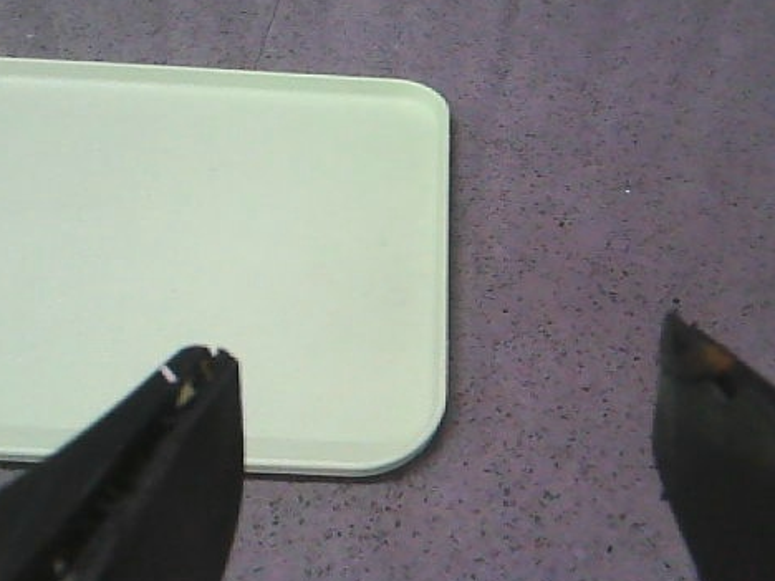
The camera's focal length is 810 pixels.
- whats the distance gripper tips -> the tray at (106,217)
- ~13.2 in
